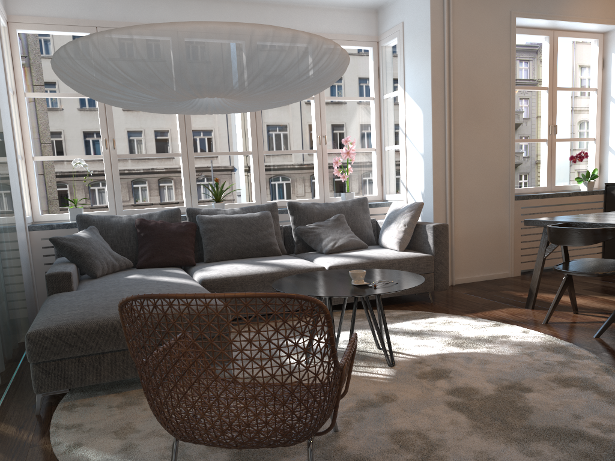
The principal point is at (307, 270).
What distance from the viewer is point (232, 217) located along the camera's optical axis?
4500 millimetres

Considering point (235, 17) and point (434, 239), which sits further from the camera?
point (235, 17)

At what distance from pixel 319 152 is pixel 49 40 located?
59935 mm

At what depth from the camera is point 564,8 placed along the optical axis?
17.1 ft

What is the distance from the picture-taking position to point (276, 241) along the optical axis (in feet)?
14.9

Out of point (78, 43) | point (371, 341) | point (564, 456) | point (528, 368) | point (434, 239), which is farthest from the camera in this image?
point (434, 239)

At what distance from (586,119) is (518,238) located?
47.6m

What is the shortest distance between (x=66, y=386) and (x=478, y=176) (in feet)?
13.3

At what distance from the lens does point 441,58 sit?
15.7ft

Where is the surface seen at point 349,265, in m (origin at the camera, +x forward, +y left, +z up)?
(4.09, -0.33, 0.04)

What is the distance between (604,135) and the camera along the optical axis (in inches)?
231

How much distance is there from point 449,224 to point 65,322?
11.7ft

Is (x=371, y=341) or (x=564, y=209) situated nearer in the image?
(x=371, y=341)

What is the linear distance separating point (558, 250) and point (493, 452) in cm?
421

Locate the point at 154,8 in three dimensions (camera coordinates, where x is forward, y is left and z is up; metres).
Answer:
(4.77, 1.37, 2.35)

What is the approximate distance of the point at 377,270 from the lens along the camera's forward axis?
10.7ft

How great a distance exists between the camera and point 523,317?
12.5 ft

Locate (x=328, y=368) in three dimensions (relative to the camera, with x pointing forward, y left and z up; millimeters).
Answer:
(1584, -64, -294)

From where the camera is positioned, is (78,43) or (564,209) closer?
(78,43)

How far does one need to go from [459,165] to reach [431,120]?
0.51 metres

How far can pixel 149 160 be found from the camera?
56978 millimetres

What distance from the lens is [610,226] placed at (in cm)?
333

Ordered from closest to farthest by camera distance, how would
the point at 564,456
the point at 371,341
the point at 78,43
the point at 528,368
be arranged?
the point at 564,456, the point at 78,43, the point at 528,368, the point at 371,341
